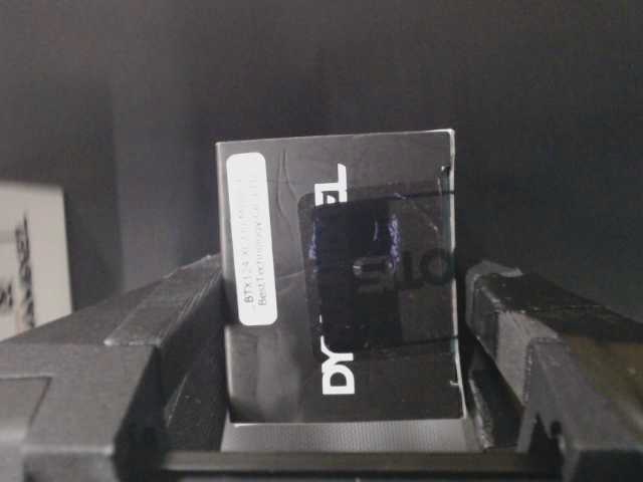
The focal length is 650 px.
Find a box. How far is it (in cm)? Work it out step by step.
Location: (338, 243)
Edge pixels: (335, 136), (345, 421)
Span in pixels = √((345 − 335)² + (421 − 136)²) = 285 px
Physical span ≈ 5.6 cm
Distance from the camera = focal length × physical span / span in pixels = 650 × 5.6 / 285 = 12.8 cm
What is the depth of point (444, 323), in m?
0.127
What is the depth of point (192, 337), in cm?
11.5
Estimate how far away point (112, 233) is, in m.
0.200
